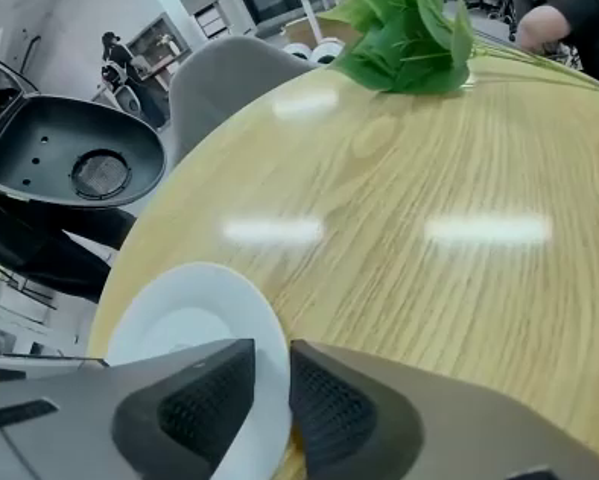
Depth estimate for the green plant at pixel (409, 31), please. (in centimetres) 14.5cm
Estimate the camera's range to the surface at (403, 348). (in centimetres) 9.6cm
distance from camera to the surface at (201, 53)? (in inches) 17.1in
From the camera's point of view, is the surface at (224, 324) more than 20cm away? no
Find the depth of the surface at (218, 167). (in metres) 0.222m
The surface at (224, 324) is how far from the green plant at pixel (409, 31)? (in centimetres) 26.8cm
